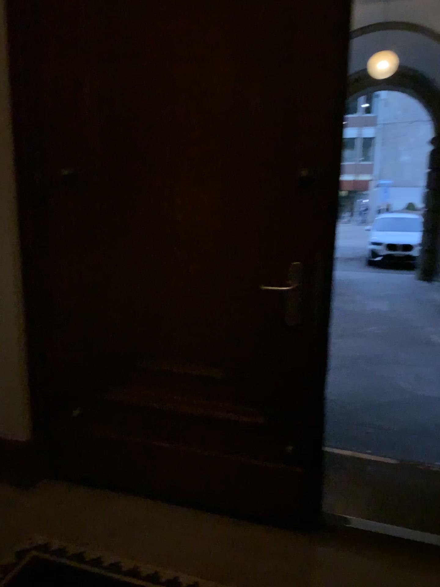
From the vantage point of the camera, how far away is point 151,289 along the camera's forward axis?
2.07 m

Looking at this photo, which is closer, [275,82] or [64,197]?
[275,82]

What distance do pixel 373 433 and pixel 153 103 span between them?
3592 millimetres

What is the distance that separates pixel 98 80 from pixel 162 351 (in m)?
1.15

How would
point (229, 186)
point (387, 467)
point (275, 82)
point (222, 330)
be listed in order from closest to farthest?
point (275, 82), point (229, 186), point (222, 330), point (387, 467)

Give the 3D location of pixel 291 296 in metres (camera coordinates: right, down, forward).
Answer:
(0.27, 0.03, 1.84)

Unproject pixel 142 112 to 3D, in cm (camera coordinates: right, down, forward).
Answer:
(-31, -70, 194)

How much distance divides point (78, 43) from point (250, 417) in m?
1.68

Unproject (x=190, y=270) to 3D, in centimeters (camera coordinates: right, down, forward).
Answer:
(-12, -7, 200)

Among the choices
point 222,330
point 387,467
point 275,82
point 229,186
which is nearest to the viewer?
point 275,82

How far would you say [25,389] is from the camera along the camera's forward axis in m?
2.29

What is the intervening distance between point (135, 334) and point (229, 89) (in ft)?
3.54

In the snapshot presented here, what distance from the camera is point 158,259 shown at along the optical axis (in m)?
2.04

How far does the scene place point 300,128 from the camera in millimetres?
1735

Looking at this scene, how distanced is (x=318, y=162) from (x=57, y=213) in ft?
3.78

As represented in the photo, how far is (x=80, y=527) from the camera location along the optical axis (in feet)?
6.56

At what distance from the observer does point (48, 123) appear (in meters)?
2.08

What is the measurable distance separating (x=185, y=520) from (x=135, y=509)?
0.24 meters

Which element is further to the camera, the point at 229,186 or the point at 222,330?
the point at 222,330

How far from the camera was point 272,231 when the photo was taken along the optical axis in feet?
6.05

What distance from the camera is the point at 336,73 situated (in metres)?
1.68

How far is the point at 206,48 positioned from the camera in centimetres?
181
